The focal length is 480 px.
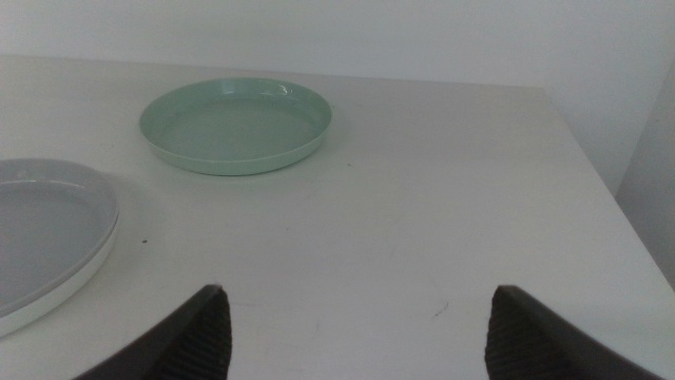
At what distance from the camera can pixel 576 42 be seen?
0.573 meters

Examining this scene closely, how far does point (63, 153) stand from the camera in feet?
1.427

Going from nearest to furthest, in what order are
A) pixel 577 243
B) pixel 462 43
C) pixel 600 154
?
pixel 577 243 < pixel 462 43 < pixel 600 154

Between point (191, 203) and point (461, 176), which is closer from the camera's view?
point (191, 203)

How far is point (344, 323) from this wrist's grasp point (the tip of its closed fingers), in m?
0.181

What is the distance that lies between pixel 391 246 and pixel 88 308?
0.666 ft

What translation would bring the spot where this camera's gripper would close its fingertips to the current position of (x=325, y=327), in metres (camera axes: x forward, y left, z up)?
(0.170, 0.014, -0.052)

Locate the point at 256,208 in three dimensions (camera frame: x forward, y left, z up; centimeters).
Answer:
(38.1, 6.5, -1.6)

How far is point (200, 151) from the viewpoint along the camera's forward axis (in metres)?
0.445

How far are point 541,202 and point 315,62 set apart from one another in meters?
0.335

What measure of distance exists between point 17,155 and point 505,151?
45.4cm

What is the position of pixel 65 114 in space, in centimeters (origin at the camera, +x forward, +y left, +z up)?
(49.6, 28.1, 7.7)

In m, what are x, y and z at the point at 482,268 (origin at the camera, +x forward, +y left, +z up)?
(0.334, -0.101, -0.056)

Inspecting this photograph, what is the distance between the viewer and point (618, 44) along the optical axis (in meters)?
0.569

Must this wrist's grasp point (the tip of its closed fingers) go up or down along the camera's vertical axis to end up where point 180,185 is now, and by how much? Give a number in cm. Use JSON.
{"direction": "up", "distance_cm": 3.5}

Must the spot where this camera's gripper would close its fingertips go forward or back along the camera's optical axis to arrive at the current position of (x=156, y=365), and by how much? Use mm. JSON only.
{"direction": "back", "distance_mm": 40}

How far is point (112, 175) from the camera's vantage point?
408 mm

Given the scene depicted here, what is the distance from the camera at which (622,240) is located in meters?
0.364

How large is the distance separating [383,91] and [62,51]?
0.420 m

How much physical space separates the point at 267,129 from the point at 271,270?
198 mm

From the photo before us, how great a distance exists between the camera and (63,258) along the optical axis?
32.5 cm

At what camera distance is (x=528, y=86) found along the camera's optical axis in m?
0.607

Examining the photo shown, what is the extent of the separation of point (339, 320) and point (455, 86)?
40.1 cm

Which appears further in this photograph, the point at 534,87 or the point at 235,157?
the point at 534,87

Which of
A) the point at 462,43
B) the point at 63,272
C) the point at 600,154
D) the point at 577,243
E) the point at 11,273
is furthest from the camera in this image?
the point at 600,154

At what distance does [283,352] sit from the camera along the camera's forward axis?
0.274 m
